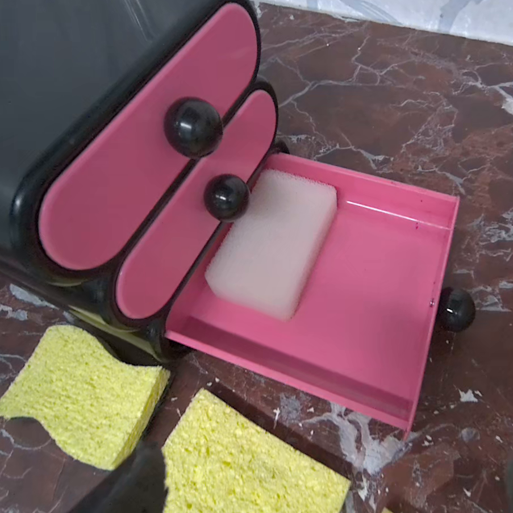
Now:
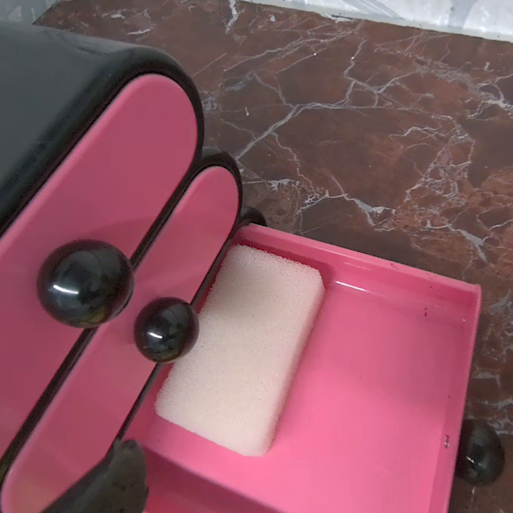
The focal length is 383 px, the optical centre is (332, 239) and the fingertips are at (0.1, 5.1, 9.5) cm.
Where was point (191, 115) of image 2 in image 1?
[253, 43]
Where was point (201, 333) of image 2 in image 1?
[242, 227]
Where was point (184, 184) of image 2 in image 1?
[245, 95]
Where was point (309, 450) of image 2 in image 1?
[324, 316]
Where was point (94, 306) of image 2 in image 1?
[198, 140]
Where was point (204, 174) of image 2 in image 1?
[256, 93]
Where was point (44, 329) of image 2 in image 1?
[156, 164]
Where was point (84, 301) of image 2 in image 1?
[193, 136]
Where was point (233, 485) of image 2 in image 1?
[263, 341]
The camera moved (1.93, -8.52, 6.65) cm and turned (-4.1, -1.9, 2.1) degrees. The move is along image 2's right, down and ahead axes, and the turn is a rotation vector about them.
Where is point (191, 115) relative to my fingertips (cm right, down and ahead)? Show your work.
Same point in image 1: (253, 43)
Lens distortion: small, but non-square pixels can throw off triangulation
Depth ≈ 18.7 cm
Right of the camera ≈ -6.9 cm
Down from the camera ≈ -5.6 cm
Offset = (right, down, depth) - fingertips = (-6.9, -5.6, 18.7) - (0.1, 5.1, 9.5) = (-7.0, -10.7, 9.2) cm
Would closing now pinch that exact spot? no
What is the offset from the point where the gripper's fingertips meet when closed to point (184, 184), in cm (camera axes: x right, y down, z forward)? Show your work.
Same point in image 1: (245, 95)
Lens distortion: small, but non-square pixels can throw off triangulation
Depth ≈ 19.7 cm
Right of the camera ≈ -7.6 cm
Down from the camera ≈ -2.6 cm
Offset = (right, down, depth) - fingertips = (-7.6, -2.6, 19.7) - (0.1, 5.1, 9.5) = (-7.7, -7.7, 10.2) cm
Would closing now pinch that exact spot? no
